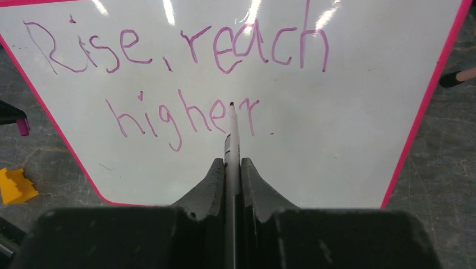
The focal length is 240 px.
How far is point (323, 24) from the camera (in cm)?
19.1
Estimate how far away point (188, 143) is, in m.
0.291
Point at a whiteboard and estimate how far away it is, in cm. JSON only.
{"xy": [136, 67], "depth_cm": 24.3}
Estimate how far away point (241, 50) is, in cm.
21.4
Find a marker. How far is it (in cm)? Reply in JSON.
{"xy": [232, 141], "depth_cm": 15.5}
